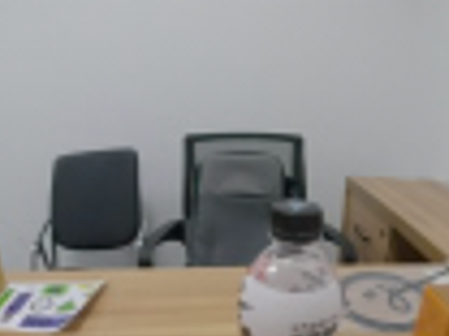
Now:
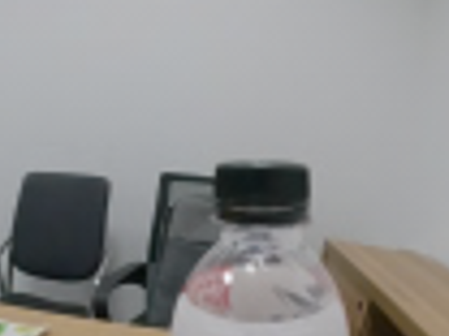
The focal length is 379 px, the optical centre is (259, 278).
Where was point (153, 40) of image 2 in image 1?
[153, 16]
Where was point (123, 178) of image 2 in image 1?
[146, 145]
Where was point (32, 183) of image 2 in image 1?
[63, 165]
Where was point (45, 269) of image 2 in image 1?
[87, 241]
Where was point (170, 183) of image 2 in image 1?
[194, 144]
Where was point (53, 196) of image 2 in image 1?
[86, 173]
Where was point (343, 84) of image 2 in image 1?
[343, 28]
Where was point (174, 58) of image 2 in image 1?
[177, 28]
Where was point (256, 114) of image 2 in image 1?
[265, 67]
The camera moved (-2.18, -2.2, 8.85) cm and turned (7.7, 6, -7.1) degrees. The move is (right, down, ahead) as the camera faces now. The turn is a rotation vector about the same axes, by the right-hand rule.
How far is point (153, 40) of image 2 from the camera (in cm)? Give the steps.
Same point in image 1: (153, 16)
Lens distortion: too large to triangulate
Depth ≈ 128.2 cm
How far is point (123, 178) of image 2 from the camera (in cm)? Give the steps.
Same point in image 1: (146, 145)
Lens distortion: too large to triangulate
Depth ≈ 146.8 cm
